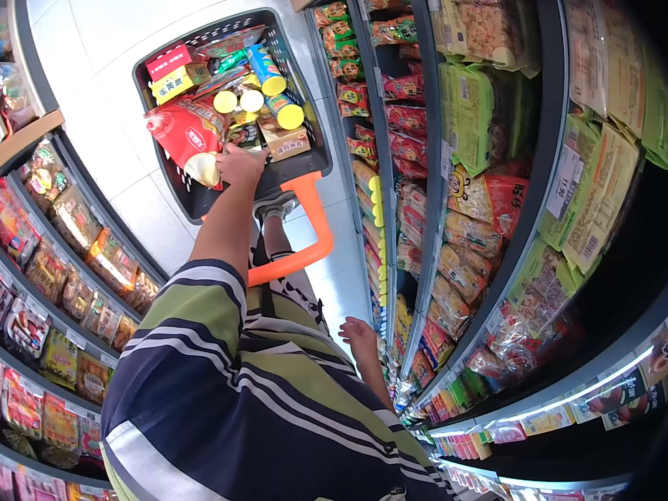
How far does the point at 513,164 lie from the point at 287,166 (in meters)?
0.59

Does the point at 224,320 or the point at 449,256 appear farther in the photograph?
the point at 449,256

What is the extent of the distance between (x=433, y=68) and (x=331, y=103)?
2.220 feet

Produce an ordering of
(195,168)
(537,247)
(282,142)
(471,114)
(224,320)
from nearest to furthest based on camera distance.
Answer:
(224,320), (537,247), (471,114), (195,168), (282,142)

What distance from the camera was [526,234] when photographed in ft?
1.14

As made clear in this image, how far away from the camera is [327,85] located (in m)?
0.93

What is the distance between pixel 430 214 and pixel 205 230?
24.28 inches

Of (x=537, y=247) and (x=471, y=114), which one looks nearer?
(x=537, y=247)

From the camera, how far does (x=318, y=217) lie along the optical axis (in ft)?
1.68

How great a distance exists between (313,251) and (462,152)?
0.39 metres

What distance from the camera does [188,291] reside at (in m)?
0.20

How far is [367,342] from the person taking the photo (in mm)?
570

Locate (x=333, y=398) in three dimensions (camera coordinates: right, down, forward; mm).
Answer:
(3, 142, 218)

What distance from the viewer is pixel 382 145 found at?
84.6cm

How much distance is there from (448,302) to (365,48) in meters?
0.86

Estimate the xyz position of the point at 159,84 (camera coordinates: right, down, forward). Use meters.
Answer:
(-0.421, -0.419, 0.426)

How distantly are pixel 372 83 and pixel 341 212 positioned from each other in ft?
3.09

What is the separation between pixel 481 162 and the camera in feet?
1.46

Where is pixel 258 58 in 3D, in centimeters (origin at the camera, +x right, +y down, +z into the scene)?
(-20.7, -56.7, 57.6)

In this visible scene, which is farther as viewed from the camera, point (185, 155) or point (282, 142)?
point (282, 142)

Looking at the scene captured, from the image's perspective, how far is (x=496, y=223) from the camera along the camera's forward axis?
1.799 ft

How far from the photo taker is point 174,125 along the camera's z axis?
0.47m

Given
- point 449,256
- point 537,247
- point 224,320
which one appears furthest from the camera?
point 449,256
